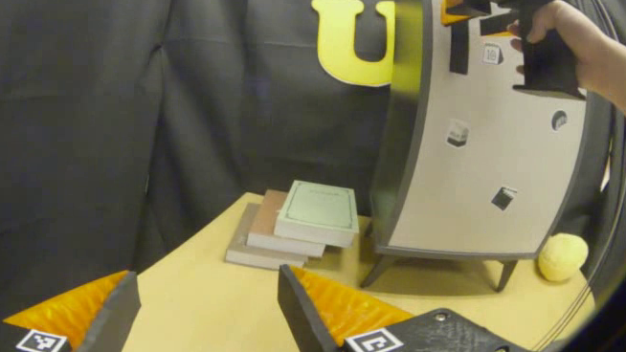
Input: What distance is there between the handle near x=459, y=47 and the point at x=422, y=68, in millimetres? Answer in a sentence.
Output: The vector from the handle near x=459, y=47 to the point at x=422, y=68 has a length of 78 mm.
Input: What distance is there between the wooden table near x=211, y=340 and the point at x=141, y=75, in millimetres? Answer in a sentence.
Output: The vector from the wooden table near x=211, y=340 to the point at x=141, y=75 has a length of 1005 mm.
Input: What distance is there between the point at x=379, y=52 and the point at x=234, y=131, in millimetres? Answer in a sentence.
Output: The vector from the point at x=379, y=52 to the point at x=234, y=131 has a length of 590 mm.
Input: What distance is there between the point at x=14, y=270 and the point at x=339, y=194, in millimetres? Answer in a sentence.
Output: The vector from the point at x=14, y=270 to the point at x=339, y=194 has a length of 1060 mm.
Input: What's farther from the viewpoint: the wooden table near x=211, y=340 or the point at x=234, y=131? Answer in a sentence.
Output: From the camera's viewpoint, the farther of the wooden table near x=211, y=340 and the point at x=234, y=131 is the point at x=234, y=131.
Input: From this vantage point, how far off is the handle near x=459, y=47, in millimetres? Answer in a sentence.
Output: Along the camera's viewing axis, the handle near x=459, y=47 is 390 mm out.
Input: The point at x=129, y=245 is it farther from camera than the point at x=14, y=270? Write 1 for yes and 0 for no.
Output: 1
